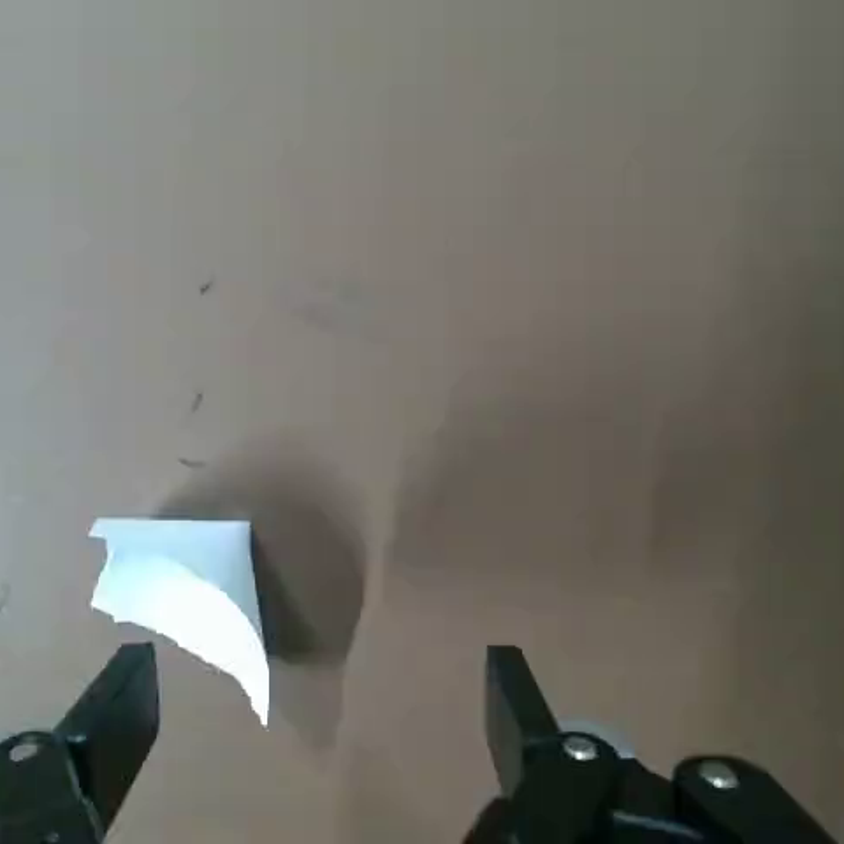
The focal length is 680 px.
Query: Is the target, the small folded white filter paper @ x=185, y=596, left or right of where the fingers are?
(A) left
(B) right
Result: (A)
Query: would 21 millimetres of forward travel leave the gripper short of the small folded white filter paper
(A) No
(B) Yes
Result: (B)
